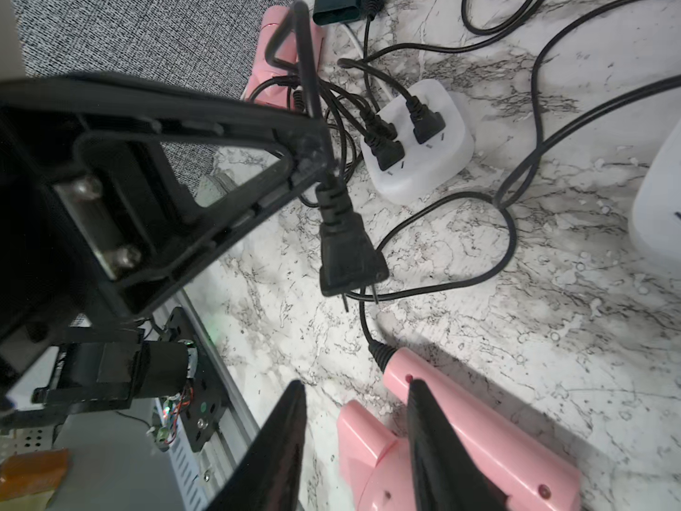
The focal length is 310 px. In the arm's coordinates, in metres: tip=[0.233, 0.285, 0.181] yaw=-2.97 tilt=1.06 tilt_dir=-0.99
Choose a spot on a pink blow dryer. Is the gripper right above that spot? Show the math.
Pink blow dryer: pixel (487, 438)
Going straight down, the gripper lands at: (499, 397)
Error right in the image ~ -0.004 m
Error up in the image ~ -0.021 m
Image right, in the arm's axes = (cos(yaw), sin(yaw)) = (cos(-2.97), sin(-2.97)) = (-0.985, -0.171)
Image up, in the arm's axes = (-sin(yaw), cos(yaw)) = (0.171, -0.985)
Move = error right * image right + error up * image up = -0.004 * (-0.985, -0.171) + (-0.021) * (0.171, -0.985) = (0.000, 0.021) m
New position = tip + move = (0.233, 0.285) + (0.000, 0.021) = (0.233, 0.306) m
Length of the move = sqrt(0.000**2 + 0.021**2) = 0.021 m
Lined up (within 0.02 m)? 0.021 >= 0.02, so no
